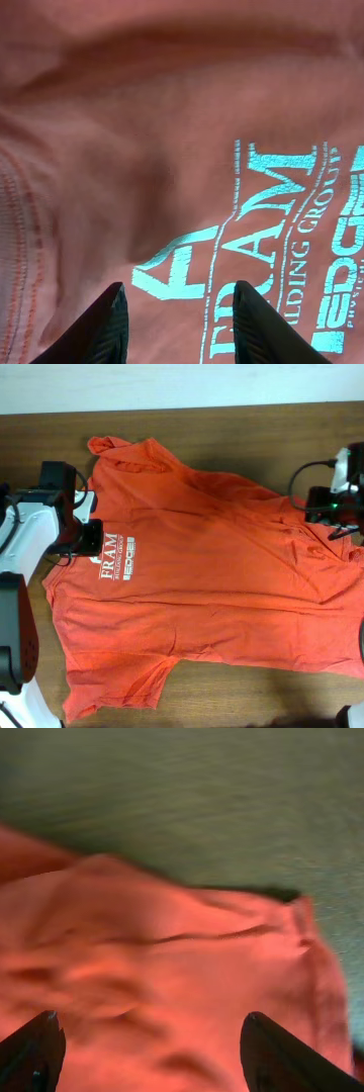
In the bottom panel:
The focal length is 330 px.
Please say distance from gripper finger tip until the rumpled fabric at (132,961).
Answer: about 86 millimeters
